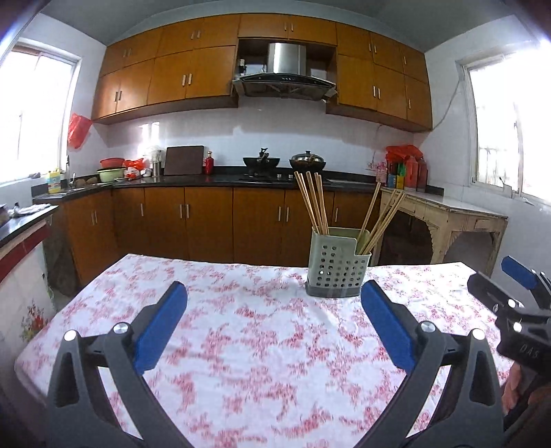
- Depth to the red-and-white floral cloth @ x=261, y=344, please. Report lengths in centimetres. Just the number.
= 30
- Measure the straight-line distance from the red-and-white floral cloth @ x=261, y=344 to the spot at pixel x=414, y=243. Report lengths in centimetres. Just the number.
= 143
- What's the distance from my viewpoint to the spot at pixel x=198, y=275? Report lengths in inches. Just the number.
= 19
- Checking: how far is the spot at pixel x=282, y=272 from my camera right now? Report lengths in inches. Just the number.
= 21
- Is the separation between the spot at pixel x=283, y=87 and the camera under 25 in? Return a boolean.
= false
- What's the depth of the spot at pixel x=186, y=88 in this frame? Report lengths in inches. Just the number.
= 56
